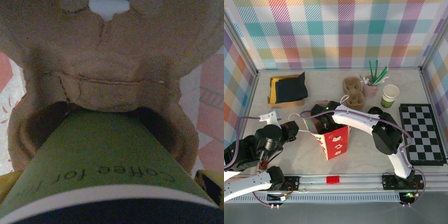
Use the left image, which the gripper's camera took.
Before approaching the brown cardboard carrier located at x=103, y=64, the arm must first move zero inches to the left and two inches up.
The separation between the fingertips and the black lid located at x=112, y=215 measures two inches.
